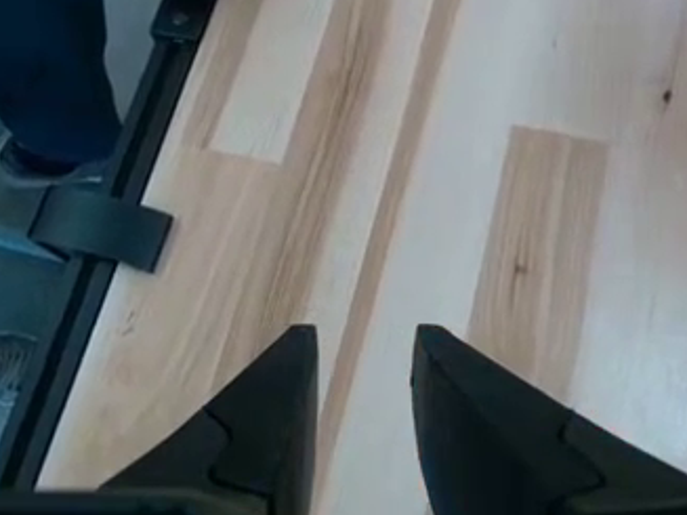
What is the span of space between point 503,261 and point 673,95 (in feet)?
0.320

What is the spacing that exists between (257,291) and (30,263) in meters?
0.972

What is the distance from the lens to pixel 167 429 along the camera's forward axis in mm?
254

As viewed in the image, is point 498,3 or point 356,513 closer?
point 356,513

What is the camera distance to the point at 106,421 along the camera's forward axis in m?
0.256

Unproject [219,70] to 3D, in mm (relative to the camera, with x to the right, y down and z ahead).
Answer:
(-55, -83, 297)

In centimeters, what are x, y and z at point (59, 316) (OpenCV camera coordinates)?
(-11.5, 2.4, 27.0)

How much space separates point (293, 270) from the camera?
0.268m

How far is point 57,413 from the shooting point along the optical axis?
0.259 metres

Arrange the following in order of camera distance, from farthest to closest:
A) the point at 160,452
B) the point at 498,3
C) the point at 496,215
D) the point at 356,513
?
the point at 498,3 > the point at 496,215 > the point at 356,513 > the point at 160,452

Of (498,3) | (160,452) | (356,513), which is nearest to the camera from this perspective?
(160,452)

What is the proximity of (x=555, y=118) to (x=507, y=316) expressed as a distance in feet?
0.276

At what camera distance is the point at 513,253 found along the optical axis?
26.3cm

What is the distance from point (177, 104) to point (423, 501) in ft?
0.625

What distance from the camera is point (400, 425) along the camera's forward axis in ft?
0.812

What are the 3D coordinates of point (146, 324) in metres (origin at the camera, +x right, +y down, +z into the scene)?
(-0.078, 0.027, 0.266)

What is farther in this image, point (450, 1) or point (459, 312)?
point (450, 1)

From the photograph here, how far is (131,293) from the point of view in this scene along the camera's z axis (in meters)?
0.270

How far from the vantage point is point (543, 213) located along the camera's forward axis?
266 mm

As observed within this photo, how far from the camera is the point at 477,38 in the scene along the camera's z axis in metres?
0.291

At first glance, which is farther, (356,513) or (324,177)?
(324,177)

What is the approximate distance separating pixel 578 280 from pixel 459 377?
0.188 meters

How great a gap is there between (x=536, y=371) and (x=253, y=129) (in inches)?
5.84
